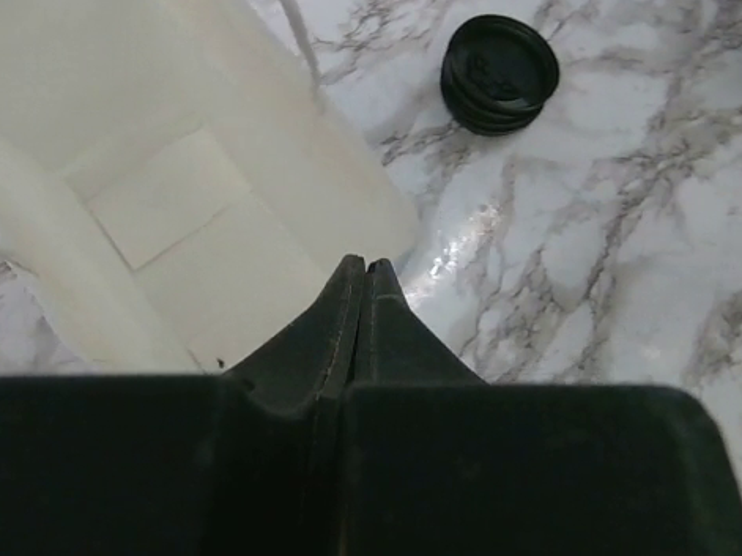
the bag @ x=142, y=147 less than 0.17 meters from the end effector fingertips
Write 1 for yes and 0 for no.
0

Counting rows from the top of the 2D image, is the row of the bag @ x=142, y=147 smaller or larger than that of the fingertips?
smaller

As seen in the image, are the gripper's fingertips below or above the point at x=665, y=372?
above

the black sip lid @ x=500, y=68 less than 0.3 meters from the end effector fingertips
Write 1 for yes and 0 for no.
0

